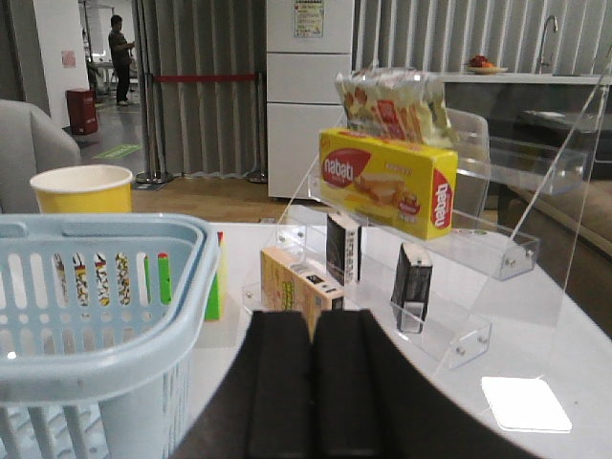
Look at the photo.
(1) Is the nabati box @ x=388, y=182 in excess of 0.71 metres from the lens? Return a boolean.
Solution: False
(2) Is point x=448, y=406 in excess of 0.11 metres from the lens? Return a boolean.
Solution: False
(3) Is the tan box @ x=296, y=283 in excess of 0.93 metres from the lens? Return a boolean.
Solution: False
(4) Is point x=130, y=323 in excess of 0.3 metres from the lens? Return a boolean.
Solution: True
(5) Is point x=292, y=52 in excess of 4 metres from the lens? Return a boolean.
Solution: False
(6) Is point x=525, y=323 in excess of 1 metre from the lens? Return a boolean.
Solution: False
